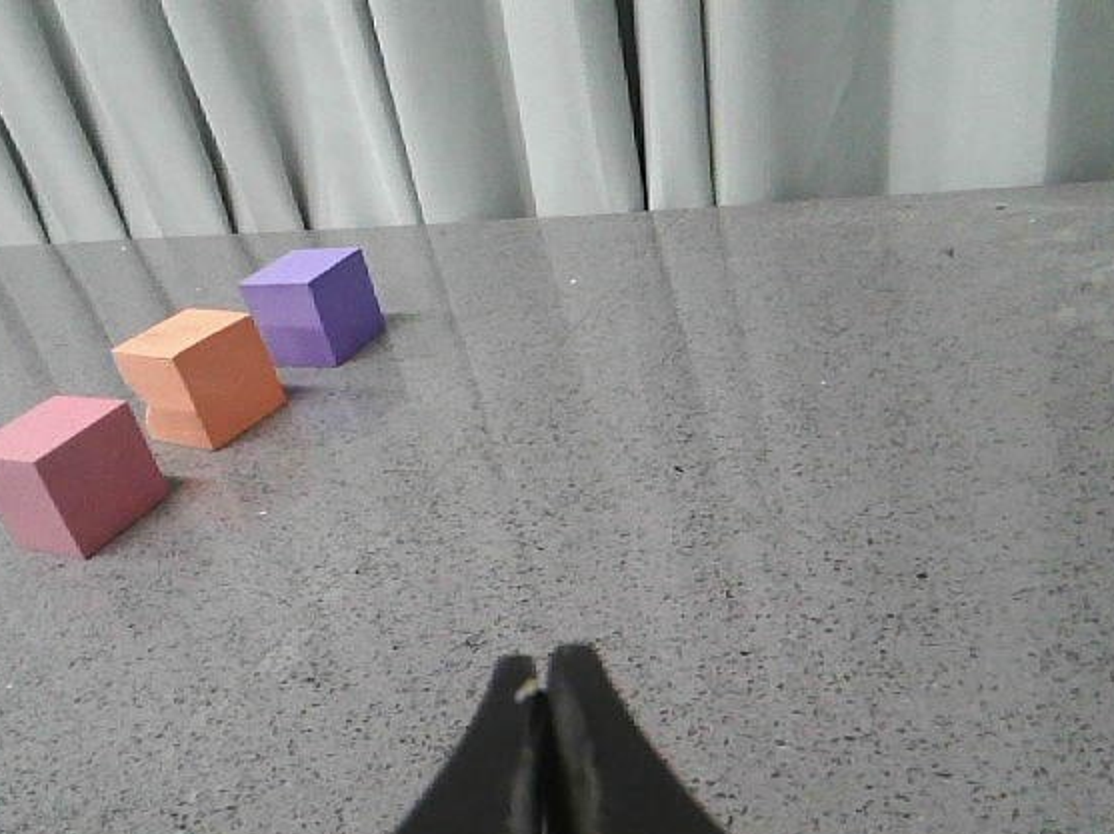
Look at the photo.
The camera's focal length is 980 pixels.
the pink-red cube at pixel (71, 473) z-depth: 48.6 centimetres.
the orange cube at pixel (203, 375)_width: 7.5 centimetres.
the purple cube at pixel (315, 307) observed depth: 62.5 centimetres.
